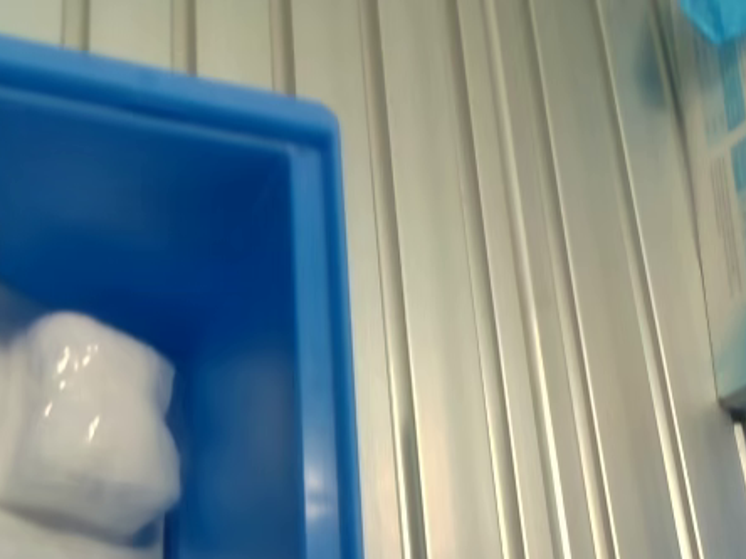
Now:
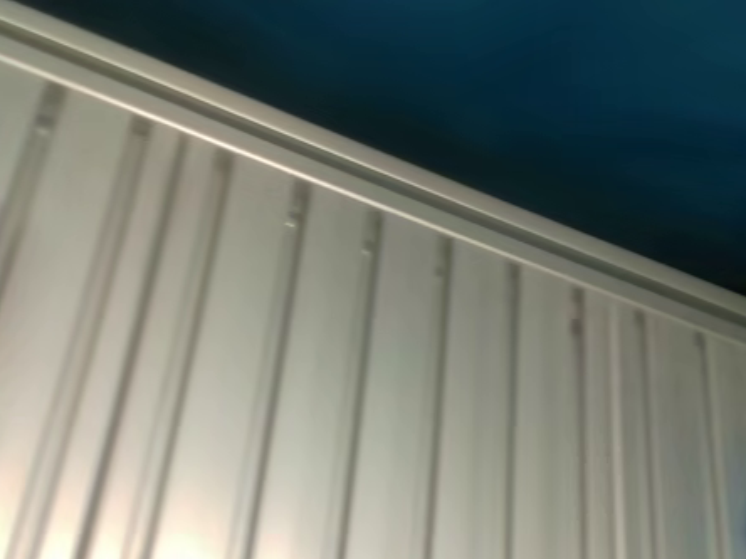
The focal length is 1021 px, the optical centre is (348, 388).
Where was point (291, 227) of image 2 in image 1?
out of view
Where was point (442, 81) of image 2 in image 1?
out of view
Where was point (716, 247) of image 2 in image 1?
out of view
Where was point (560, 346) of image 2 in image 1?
out of view
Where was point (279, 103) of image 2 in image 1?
out of view
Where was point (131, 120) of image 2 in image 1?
out of view
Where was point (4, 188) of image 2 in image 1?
out of view
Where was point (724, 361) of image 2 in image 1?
out of view
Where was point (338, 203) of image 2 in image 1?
out of view
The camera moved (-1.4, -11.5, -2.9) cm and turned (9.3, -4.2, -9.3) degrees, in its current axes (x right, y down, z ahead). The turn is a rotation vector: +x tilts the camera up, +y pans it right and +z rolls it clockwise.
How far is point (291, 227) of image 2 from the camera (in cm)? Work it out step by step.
Match in image 1: out of view, so can't triangulate
Depth by eye: about 49.0 cm
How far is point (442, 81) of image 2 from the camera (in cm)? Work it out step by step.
Match in image 1: out of view, so can't triangulate
Depth by eye: about 57.9 cm
